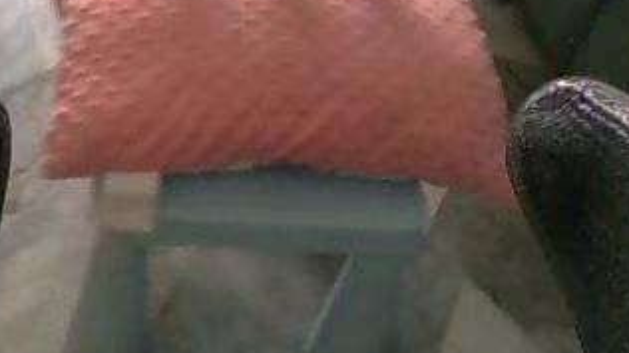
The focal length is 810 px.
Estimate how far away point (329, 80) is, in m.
0.714
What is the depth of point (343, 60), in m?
0.729
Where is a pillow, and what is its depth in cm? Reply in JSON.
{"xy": [192, 70], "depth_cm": 71.4}
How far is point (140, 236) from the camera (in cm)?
70.2
